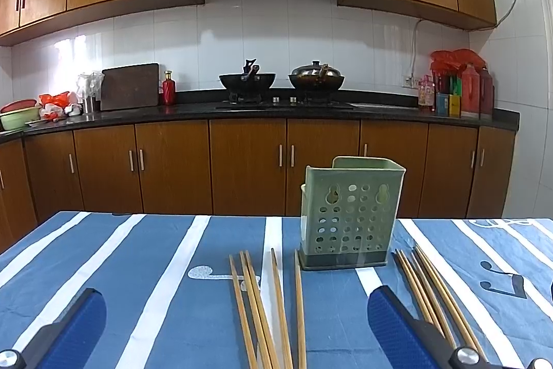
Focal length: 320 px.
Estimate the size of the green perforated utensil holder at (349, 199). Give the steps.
True span ≈ 15.5 cm
Opposite edges: (349, 267), (354, 156)
Span in pixels = √((354 − 349)² + (267 − 156)²) = 111 px
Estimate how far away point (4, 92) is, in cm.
186.9
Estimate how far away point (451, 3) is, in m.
1.33
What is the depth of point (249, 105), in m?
1.57
